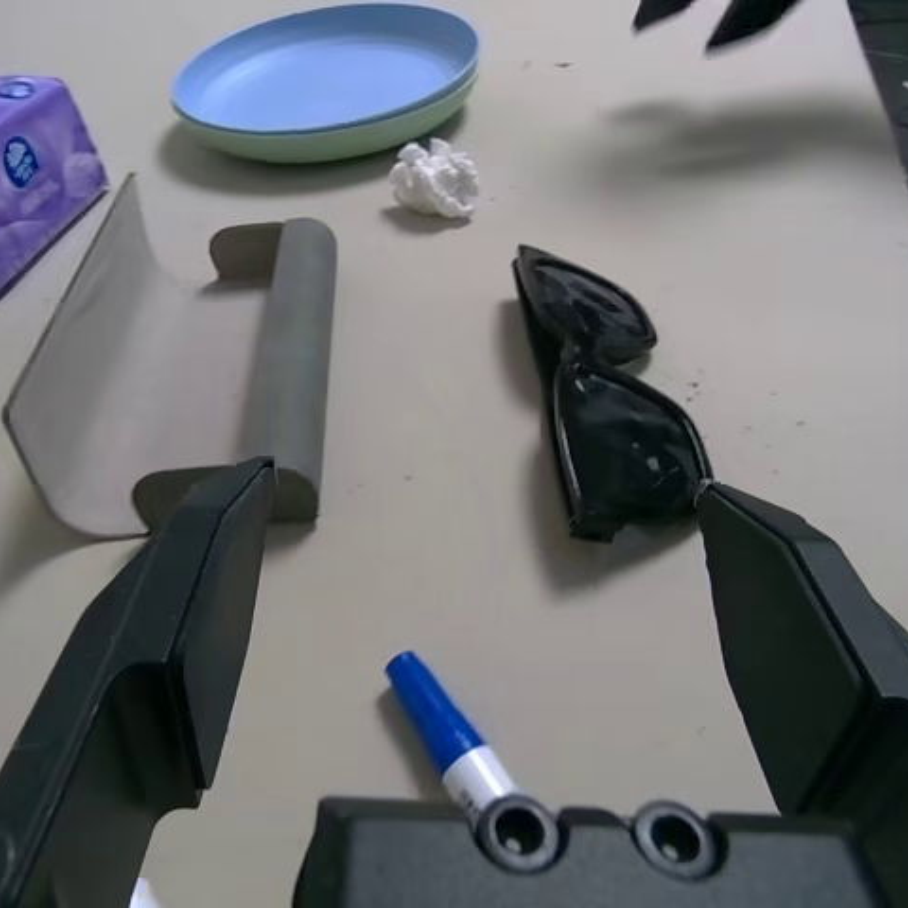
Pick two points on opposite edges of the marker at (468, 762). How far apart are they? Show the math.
Actual size ≈ 1.4 cm
Endpoints: (443, 784), (488, 746)
Apparent size = √((488 - 443)² + (784 - 746)²) = 59 px
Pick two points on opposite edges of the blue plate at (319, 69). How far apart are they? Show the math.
Actual size ≈ 19.3 cm
Endpoints: (172, 97), (477, 41)
Apparent size = √((477 - 172)² + (97 - 41)²) = 310 px
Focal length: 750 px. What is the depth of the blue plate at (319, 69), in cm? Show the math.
Distance from the camera = focal length × actual size / apparent size = 750 × 19.3 / 310 = 46.7 cm
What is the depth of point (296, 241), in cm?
31.7
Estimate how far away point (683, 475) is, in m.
0.24
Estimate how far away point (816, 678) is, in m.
0.09
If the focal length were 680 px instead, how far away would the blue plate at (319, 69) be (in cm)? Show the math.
Distance from the camera = focal length × actual size / apparent size = 680 × 19.3 / 310 = 42.3 cm
